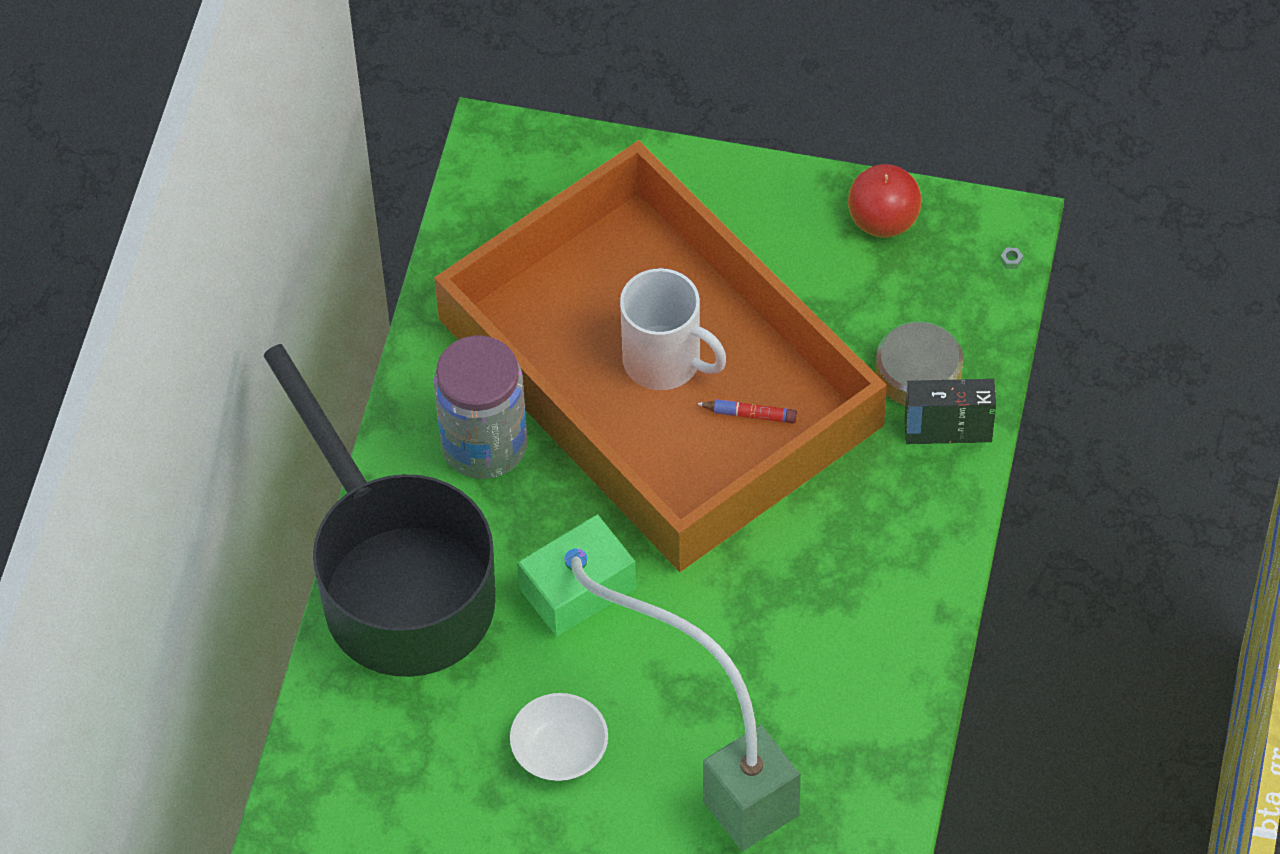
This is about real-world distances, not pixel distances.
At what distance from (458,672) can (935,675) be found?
452 millimetres

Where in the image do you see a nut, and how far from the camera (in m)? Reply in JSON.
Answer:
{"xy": [1011, 253], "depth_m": 4.089}

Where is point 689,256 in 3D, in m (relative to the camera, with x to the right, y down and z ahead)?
(0.050, -0.172, 4.096)

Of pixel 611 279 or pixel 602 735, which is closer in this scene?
pixel 602 735

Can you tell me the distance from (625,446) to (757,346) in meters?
0.175

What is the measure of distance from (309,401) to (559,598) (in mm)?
308

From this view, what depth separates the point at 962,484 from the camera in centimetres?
395.3

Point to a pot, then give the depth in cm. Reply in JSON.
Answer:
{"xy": [396, 557], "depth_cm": 391.6}

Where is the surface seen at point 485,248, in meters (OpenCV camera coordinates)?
(-0.153, -0.177, 4.019)

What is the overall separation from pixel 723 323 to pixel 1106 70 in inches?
55.35

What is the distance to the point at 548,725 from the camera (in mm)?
3816

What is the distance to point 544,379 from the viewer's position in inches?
154.97

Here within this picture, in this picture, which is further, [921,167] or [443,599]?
[921,167]

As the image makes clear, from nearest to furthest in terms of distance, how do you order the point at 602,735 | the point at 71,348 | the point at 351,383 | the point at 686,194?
the point at 602,735 → the point at 686,194 → the point at 351,383 → the point at 71,348

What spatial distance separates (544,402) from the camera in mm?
3945

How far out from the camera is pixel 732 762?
369.8 centimetres

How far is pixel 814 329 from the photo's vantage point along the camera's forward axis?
3965mm

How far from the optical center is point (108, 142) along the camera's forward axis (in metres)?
5.272

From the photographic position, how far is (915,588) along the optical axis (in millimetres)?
3892
